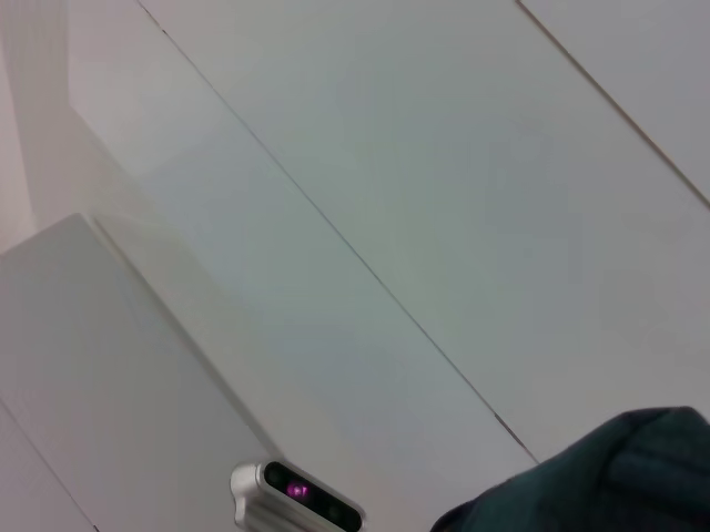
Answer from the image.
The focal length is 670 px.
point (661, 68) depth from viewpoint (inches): 17.1
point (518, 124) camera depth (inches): 20.8
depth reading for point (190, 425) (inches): 59.4
